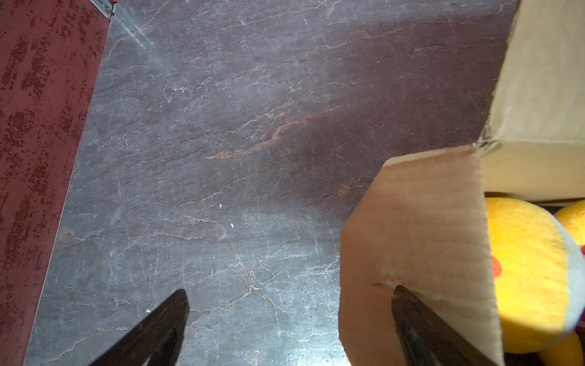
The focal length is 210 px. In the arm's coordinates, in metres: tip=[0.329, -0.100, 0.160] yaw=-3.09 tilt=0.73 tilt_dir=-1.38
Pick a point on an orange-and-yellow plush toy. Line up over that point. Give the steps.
Orange-and-yellow plush toy: at (519, 238)
Where the gripper would land: (304, 263)
Gap right in the image ≈ 0.150 m
Gap up in the image ≈ 0.025 m
Image right, in the arm's axes = (cos(yaw), sin(yaw)) = (cos(-3.09), sin(-3.09)) = (-0.999, -0.052)
Image up, in the arm's axes = (-sin(yaw), cos(yaw)) = (0.052, -0.999)
Move = gap right * image right + gap up * image up = 0.150 * (-0.999, -0.052) + 0.025 * (0.052, -0.999) = (-0.149, -0.033) m
New position = tip + move = (0.329, -0.100) + (-0.149, -0.033) = (0.180, -0.133) m
Distance to move = sqrt((-0.149)^2 + (-0.033)^2) = 0.153 m
Already lined up (within 0.02 m)? 0.153 >= 0.02, so no
